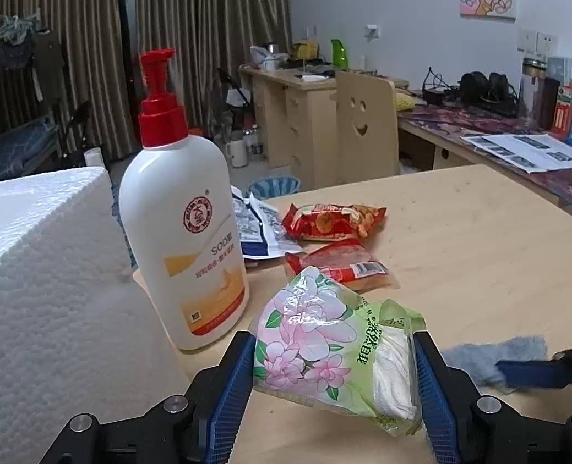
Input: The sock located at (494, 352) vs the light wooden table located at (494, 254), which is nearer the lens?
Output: sock
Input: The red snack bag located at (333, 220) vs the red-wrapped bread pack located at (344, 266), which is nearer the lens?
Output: red-wrapped bread pack
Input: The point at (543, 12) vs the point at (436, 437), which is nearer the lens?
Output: point at (436, 437)
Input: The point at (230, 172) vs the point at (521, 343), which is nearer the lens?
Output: point at (521, 343)
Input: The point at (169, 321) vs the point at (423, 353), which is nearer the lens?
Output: point at (423, 353)
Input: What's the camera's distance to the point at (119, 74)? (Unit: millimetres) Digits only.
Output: 2791
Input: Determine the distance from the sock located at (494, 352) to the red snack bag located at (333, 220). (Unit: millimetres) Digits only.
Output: 186
